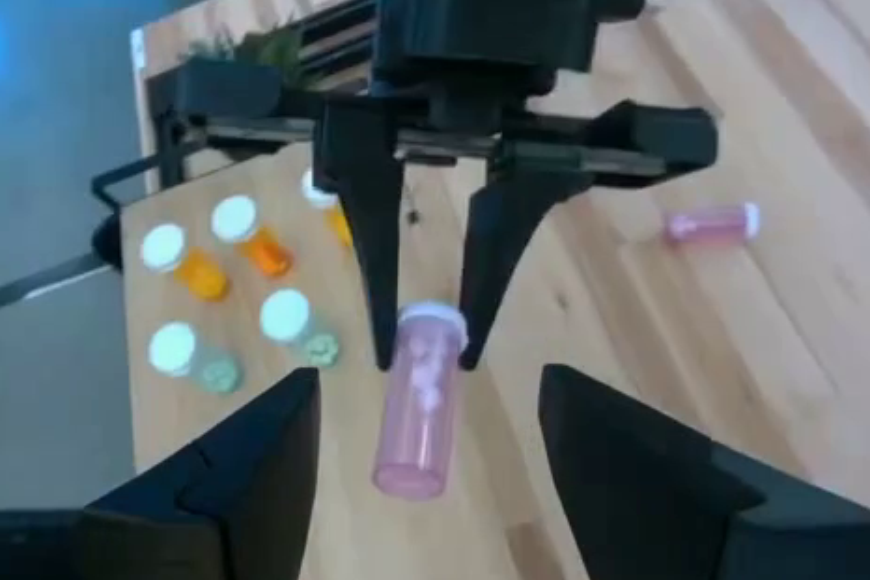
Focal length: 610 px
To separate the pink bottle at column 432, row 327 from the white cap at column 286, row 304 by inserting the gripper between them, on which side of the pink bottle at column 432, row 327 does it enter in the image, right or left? Left
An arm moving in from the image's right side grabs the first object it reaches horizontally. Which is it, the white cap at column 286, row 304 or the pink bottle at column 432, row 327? The pink bottle
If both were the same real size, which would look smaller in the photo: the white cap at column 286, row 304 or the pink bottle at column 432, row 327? The white cap
